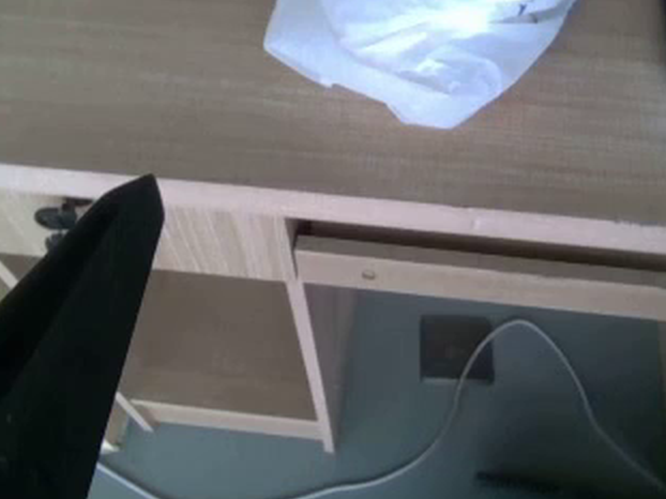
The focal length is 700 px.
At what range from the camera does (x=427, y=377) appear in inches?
42.43

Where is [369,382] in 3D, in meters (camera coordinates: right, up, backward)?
(0.054, -0.201, -1.081)

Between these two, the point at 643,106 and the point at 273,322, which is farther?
the point at 273,322

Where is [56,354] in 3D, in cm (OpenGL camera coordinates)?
(-3.5, -1.3, -9.3)

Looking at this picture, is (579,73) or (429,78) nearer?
(429,78)

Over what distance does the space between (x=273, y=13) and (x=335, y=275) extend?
19.2cm

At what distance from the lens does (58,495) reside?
9.5 cm

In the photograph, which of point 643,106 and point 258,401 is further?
point 258,401

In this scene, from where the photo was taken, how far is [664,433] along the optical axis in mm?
1017

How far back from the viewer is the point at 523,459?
1.01 m

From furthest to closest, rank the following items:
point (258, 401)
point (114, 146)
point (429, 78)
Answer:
point (258, 401) → point (114, 146) → point (429, 78)

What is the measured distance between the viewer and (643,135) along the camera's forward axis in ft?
1.43

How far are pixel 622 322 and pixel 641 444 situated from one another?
0.635ft

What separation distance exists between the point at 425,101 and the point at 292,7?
0.11m

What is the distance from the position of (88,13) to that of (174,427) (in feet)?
2.31

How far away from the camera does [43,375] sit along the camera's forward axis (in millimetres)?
90

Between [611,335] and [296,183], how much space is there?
838 mm

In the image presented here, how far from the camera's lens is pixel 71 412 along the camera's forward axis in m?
0.10

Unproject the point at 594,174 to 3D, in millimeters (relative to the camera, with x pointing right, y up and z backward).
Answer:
(156, 44, -422)

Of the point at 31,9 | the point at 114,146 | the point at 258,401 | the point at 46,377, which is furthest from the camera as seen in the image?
the point at 258,401

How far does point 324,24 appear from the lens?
421mm

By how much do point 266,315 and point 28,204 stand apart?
21.90 inches

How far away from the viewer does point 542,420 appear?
1.03 metres
